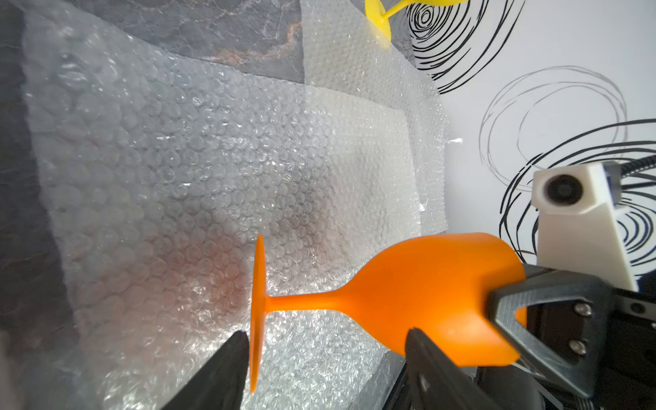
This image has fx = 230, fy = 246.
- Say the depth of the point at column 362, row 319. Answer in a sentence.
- The distance from the camera to the point at column 362, row 319 is 4.9 inches.
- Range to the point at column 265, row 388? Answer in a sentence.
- The range from the camera to the point at column 265, row 388 is 6.5 inches.
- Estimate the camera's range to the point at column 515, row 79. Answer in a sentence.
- From the lens, the point at column 515, row 79 is about 16.4 inches away.
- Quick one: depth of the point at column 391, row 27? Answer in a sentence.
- The image puts the point at column 391, row 27 at a depth of 14.3 inches.
